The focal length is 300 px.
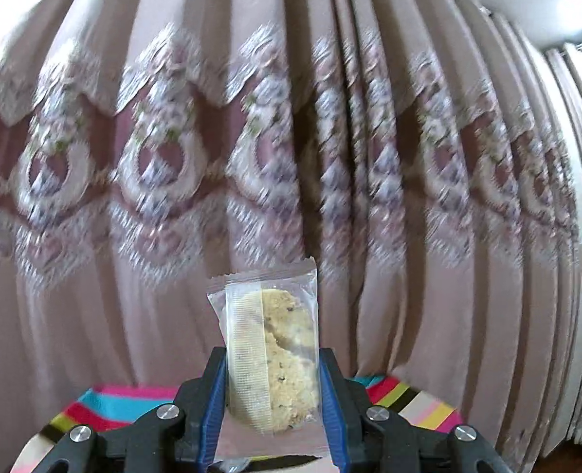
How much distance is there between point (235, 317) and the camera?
0.384 ft

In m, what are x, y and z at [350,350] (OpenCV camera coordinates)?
(0.155, 0.286, 0.714)

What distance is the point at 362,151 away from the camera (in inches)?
27.37

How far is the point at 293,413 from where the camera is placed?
98mm

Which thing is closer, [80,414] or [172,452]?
[172,452]

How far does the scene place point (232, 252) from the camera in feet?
2.22

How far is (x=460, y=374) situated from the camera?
658 millimetres

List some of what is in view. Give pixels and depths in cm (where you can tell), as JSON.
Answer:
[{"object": "clear-wrapped cookie packet", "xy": [277, 354]}, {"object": "pink patterned curtain", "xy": [277, 160], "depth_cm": 63.5}]

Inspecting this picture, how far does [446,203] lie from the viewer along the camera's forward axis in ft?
2.18

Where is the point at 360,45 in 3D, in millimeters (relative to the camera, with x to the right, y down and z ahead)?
(197, -532, 691)

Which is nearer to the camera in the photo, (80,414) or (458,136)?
(80,414)

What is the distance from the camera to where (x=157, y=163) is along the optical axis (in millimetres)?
594

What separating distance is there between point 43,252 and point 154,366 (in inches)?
15.22

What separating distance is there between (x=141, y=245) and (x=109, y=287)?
0.14 m

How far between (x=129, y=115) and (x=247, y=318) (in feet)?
2.32

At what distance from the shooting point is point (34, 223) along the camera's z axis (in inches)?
19.35

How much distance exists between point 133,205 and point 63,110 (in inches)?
12.55

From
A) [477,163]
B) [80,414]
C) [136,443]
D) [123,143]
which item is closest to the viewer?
[136,443]
